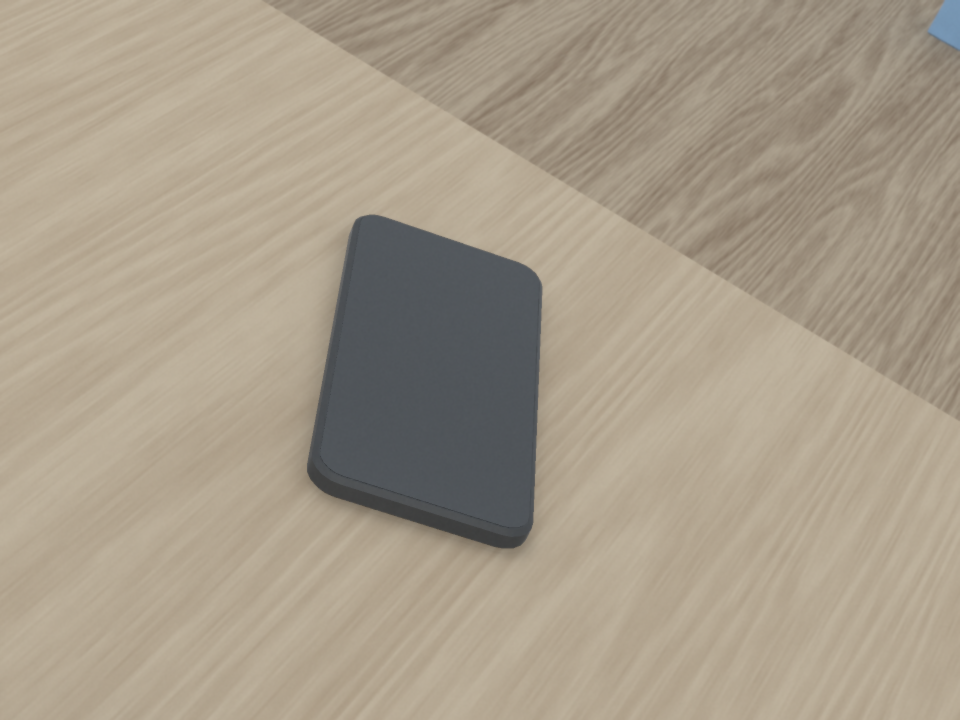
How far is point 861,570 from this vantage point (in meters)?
0.65

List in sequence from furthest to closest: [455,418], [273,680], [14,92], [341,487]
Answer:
[14,92] > [455,418] > [341,487] > [273,680]

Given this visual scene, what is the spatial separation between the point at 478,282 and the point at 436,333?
0.126ft

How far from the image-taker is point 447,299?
0.66 m

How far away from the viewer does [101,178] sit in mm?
661

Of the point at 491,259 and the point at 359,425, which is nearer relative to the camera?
the point at 359,425

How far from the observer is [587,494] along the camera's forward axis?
62.5 centimetres

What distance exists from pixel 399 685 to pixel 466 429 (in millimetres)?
105

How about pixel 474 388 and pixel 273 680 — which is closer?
pixel 273 680

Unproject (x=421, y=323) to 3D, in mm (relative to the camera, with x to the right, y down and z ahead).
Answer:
(-19, -12, 648)

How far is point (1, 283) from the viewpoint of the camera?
1.972 ft

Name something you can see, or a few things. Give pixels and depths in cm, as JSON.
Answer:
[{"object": "phone", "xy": [432, 384], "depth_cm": 62.6}]

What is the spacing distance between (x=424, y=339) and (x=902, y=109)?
8.406 ft

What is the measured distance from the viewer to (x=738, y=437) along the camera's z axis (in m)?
0.68

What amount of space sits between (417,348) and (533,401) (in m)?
0.04

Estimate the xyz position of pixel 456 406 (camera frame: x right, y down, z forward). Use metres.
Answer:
(-0.007, 0.014, 0.621)

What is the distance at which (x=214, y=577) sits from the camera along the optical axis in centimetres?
53.9

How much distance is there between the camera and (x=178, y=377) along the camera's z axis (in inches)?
23.52
